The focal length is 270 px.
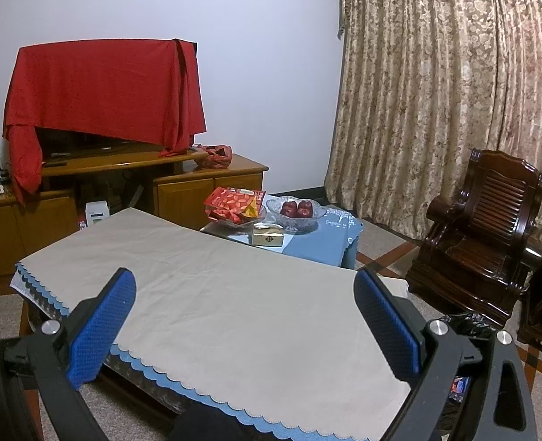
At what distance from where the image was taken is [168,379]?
1.565 feet

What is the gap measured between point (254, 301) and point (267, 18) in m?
2.277

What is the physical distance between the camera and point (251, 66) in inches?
79.51

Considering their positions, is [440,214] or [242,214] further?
[440,214]

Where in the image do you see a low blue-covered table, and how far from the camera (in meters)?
(332, 237), 1.187 meters

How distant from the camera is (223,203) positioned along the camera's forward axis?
1.156 m

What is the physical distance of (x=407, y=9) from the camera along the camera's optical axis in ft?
5.897

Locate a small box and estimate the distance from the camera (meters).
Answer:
(268, 237), 1.037 meters

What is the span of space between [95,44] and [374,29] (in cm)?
255.5

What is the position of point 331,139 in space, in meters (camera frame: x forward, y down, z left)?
(2.944, -0.901, -0.695)

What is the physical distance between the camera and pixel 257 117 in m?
2.265

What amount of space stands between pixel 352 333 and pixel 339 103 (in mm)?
2703

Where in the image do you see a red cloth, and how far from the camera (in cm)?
(102, 92), 118.7 cm

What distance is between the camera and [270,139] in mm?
2445

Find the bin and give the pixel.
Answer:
[469,323]

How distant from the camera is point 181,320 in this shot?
2.118 feet

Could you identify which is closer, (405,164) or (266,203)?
(266,203)

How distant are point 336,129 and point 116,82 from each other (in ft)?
7.653

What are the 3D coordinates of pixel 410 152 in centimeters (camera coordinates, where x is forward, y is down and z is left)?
(228.0, -60.8, -133.4)

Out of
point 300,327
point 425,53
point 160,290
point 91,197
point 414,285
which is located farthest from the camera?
point 425,53

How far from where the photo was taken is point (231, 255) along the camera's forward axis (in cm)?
97.2
